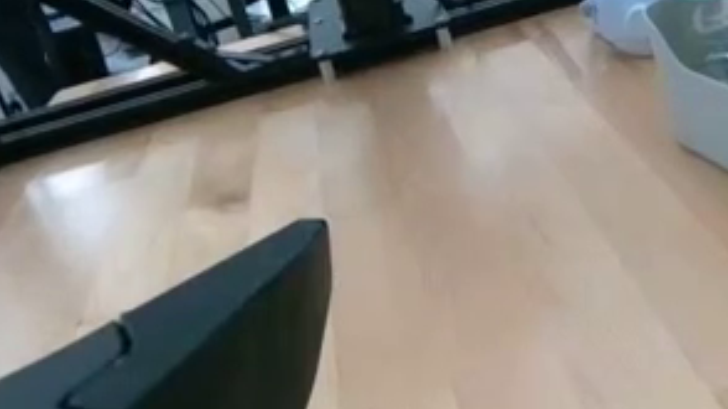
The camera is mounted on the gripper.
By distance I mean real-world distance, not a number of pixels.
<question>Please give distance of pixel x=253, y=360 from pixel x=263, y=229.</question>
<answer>43 centimetres</answer>
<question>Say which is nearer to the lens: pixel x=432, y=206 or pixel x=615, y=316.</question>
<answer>Pixel x=615, y=316</answer>
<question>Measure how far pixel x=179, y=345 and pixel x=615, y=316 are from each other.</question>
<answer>30 centimetres</answer>
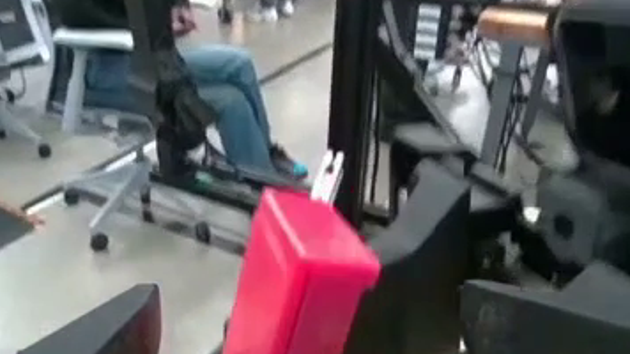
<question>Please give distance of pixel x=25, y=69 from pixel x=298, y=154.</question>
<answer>148 centimetres</answer>
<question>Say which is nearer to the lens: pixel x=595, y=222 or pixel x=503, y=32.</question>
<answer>Pixel x=595, y=222</answer>
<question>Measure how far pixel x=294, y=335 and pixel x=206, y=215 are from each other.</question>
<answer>223 centimetres</answer>
